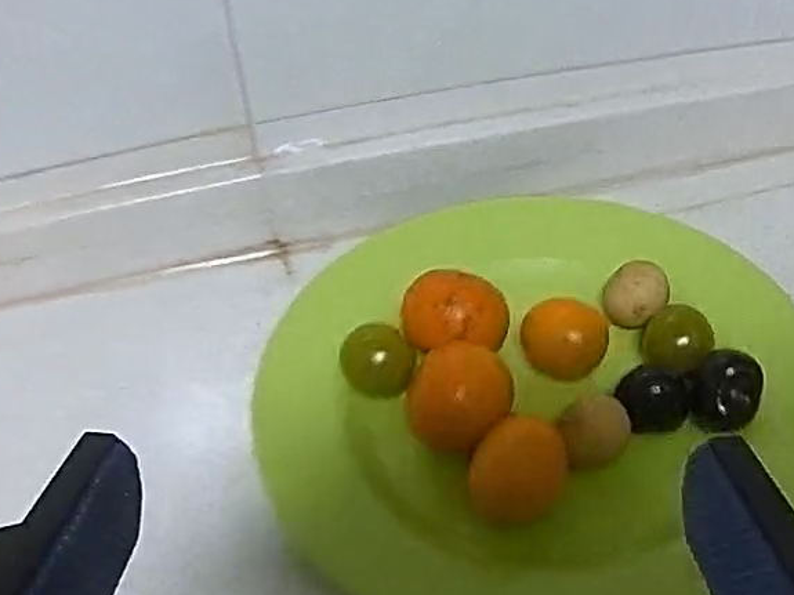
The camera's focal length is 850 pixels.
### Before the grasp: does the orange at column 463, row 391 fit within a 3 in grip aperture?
Yes.

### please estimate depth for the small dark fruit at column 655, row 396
11 in.

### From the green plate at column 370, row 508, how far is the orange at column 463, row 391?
2 in.

